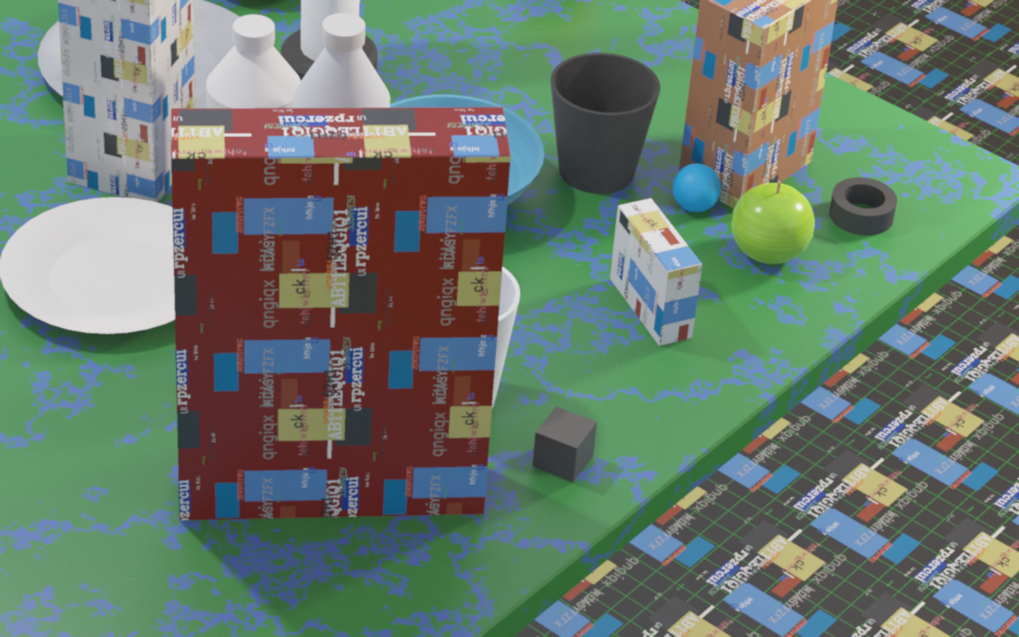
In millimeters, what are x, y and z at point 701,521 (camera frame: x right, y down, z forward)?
(198, 209, 2756)

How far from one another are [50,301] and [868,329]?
0.60 m

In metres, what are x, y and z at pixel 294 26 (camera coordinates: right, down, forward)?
(-0.181, -0.245, 2.251)

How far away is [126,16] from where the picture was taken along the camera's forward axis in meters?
1.95

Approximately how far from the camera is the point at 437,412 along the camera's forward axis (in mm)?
1741

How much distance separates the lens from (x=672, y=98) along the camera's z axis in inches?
86.70

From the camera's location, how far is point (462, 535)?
178.6 cm

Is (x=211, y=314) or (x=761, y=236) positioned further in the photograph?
(x=761, y=236)

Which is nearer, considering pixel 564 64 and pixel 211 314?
pixel 211 314

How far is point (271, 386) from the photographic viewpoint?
1.71 metres

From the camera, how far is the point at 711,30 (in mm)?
2017

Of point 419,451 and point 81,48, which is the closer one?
point 419,451

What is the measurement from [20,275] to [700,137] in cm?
53.0

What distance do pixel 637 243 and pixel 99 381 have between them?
39.8cm

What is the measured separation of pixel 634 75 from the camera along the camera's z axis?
2.09 m

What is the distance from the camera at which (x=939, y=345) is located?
300.3 cm

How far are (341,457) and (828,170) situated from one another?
56.5cm
